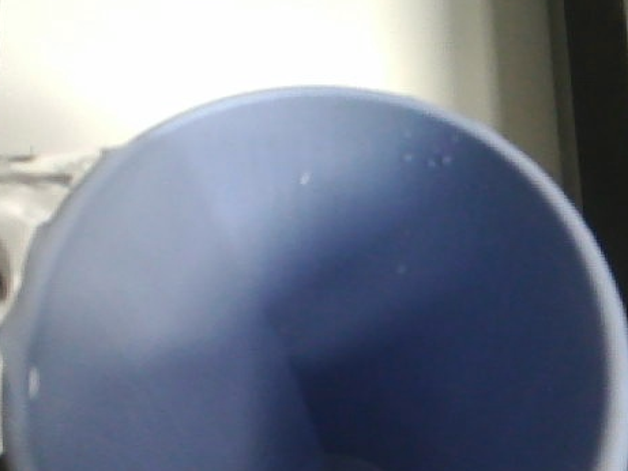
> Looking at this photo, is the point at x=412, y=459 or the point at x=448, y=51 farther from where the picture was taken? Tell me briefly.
That's the point at x=448, y=51.
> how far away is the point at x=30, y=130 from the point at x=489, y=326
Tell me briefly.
Close to 0.342 m.
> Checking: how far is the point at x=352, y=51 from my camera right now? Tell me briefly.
I'd estimate 0.332 m.
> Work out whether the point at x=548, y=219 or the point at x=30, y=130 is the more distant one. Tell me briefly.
That's the point at x=30, y=130.
